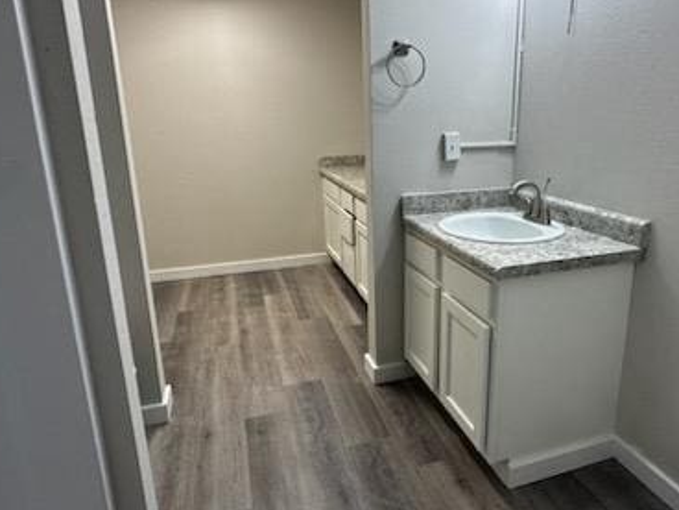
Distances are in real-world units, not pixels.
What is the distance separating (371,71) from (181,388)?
176cm

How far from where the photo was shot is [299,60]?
3.66 metres

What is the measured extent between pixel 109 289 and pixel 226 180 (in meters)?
2.93

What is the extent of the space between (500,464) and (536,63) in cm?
163

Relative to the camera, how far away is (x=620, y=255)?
1.48m

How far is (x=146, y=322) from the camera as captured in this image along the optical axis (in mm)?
2060

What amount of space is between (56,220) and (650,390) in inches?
70.8

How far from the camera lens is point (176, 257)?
3.90 meters

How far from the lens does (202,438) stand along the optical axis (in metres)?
2.04

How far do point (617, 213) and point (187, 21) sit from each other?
322cm

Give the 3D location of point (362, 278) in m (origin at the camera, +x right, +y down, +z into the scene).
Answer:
(0.17, 0.14, 3.05)

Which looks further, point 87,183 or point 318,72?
point 318,72

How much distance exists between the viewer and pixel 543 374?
1.55 meters

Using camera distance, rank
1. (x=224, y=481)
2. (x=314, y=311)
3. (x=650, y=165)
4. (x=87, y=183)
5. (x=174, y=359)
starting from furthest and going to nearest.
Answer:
(x=314, y=311) > (x=174, y=359) > (x=224, y=481) > (x=650, y=165) > (x=87, y=183)

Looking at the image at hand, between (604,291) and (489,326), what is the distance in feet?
1.46

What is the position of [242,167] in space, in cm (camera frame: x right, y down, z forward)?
(-76, -73, 381)

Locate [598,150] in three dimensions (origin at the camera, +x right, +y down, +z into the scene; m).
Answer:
(0.98, -0.39, 1.62)

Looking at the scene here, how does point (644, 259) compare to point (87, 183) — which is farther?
point (644, 259)

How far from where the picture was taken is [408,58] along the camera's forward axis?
1910 mm

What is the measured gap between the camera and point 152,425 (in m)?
2.15

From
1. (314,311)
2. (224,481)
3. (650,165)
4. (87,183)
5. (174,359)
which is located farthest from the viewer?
(314,311)

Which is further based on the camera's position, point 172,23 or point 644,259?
point 172,23

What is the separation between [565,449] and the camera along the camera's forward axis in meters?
1.67
